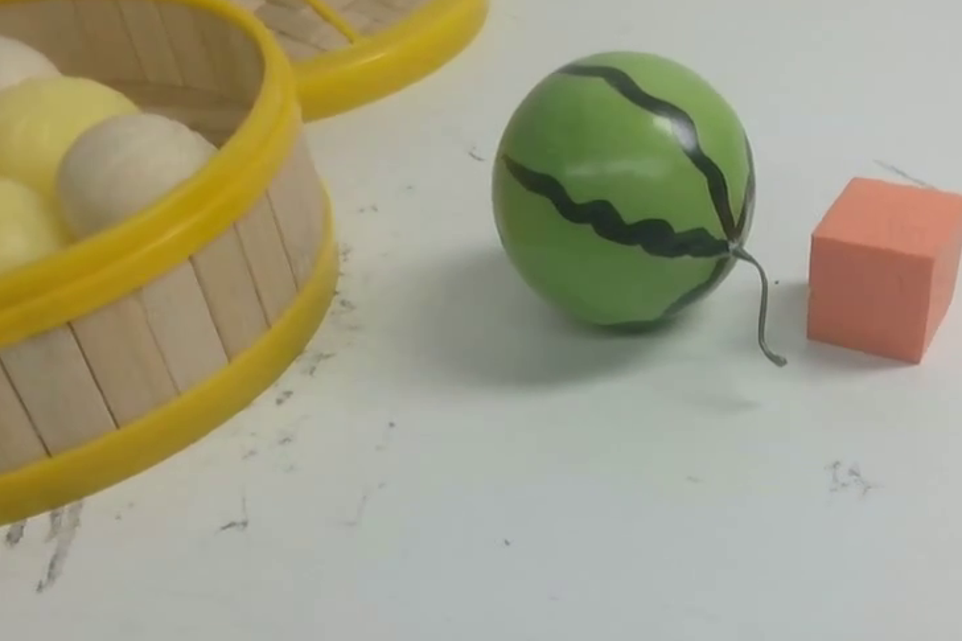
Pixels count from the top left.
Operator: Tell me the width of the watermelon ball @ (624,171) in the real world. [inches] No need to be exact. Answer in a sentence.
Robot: My estimate is 3 inches.
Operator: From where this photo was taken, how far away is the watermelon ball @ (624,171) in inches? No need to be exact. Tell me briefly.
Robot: Approximately 13 inches.
